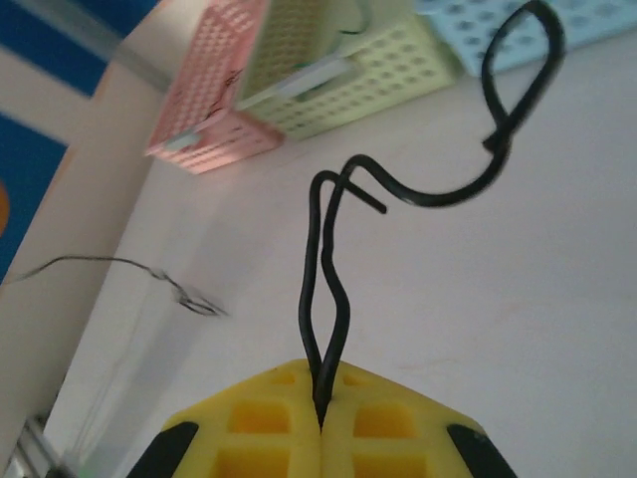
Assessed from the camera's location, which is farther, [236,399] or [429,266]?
[429,266]

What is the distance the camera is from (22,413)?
27.13 inches

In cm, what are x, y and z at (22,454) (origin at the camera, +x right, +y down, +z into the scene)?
(-48.7, 35.7, 64.3)

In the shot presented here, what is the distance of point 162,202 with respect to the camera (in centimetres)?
65.8

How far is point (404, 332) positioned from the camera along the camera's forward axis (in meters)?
0.265

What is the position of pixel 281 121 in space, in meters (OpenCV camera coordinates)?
(-0.037, -0.121, 0.406)

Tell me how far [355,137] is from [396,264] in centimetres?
14.8

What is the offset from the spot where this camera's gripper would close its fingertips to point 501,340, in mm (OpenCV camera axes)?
(104, 24, 128)

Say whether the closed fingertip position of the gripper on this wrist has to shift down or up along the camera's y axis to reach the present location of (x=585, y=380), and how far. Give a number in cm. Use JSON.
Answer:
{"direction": "down", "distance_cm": 3.6}

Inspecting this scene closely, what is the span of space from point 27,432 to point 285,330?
62.5 centimetres

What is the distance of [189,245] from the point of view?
1.742 feet

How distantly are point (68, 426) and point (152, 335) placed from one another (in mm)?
231

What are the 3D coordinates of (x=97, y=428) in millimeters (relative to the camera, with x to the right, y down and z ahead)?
(-290, 251, 512)

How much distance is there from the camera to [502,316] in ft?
0.744

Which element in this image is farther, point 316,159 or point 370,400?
point 316,159

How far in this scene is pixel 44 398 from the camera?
2.338ft

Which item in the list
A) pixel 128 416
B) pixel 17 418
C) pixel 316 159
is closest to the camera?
pixel 316 159

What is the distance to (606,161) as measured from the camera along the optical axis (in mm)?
220

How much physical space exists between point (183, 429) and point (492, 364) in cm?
20.3

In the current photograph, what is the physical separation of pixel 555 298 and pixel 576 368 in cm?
3.7

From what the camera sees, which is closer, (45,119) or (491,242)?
(491,242)

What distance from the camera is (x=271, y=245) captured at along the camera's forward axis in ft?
1.330

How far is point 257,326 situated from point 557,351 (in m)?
0.250

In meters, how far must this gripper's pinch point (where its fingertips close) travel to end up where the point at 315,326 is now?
0.232

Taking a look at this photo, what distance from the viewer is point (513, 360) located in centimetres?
21.4

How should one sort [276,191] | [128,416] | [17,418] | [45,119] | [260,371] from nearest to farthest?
[260,371]
[276,191]
[128,416]
[17,418]
[45,119]

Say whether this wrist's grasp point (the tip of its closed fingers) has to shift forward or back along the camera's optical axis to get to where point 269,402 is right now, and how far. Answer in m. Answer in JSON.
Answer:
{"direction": "back", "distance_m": 0.022}
